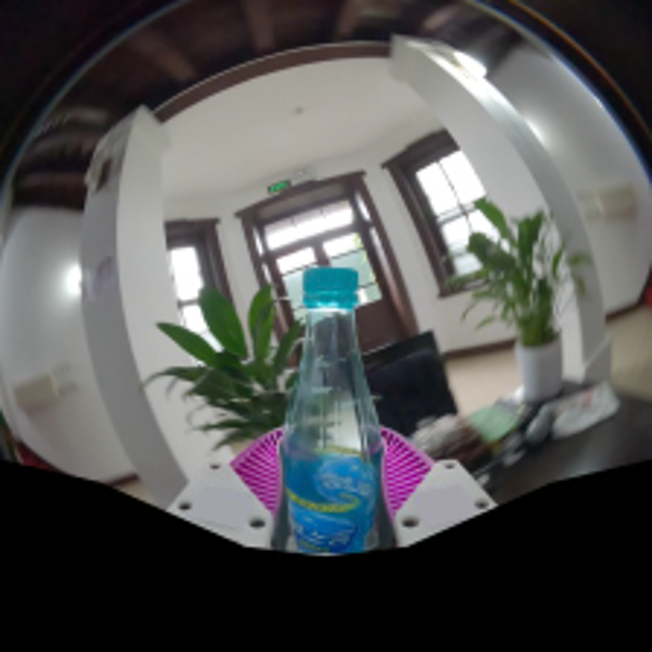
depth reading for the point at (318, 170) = 3.12 m
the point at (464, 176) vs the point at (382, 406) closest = the point at (382, 406)
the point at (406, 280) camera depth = 3.15 m
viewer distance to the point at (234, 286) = 3.30 m
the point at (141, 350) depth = 0.89 m
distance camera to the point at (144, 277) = 1.01 m
